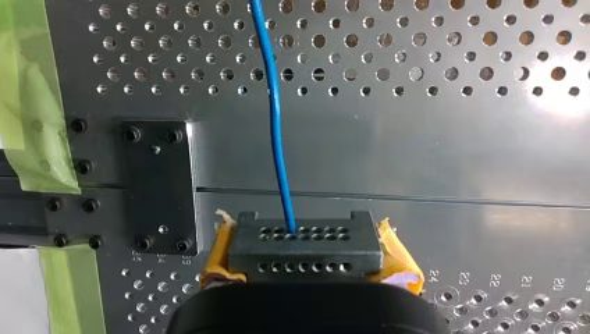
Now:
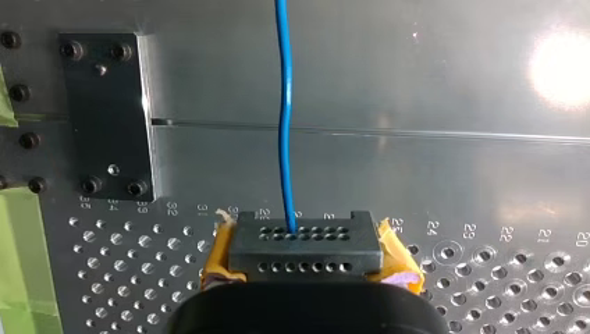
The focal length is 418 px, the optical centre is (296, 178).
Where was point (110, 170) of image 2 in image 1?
[160, 230]
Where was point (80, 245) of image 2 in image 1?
[130, 292]
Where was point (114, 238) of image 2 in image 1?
[161, 286]
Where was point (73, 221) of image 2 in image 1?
[124, 272]
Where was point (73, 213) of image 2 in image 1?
[125, 265]
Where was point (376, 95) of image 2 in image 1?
[383, 168]
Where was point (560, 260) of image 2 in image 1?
[540, 302]
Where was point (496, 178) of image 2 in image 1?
[484, 235]
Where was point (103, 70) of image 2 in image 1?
[158, 149]
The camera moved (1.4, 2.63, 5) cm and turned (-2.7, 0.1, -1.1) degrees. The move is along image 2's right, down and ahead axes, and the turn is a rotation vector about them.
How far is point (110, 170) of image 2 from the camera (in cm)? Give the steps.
In image 1: (160, 230)
Lens distortion: small
With the camera's turn undone = (160, 230) rotated by (2.7, -0.1, 1.1) degrees = (159, 208)
Disparity in x = 159 - 110 = 49 px
Pixels from centre = 159 - 296 = -137 px
Depth = (focal length * move right - pixels from centre * move ahead) / disparity = (418 * 1.4 - (-137) * 5) / 49 = (585.2 - (-685)) / 49 = 1270.2 / 49 = 25.9 cm
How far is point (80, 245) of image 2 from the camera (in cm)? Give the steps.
In image 1: (130, 292)
Lens distortion: small
With the camera's turn undone = (130, 292) rotated by (2.7, -0.1, 1.1) degrees = (129, 268)
Disparity in x = 129 - 80 = 49 px
Pixels from centre = 129 - 296 = -167 px
Depth = (focal length * move right - pixels from centre * move ahead) / disparity = (418 * 1.4 - (-167) * 5) / 49 = (585.2 - (-835)) / 49 = 1420.2 / 49 = 29.0 cm
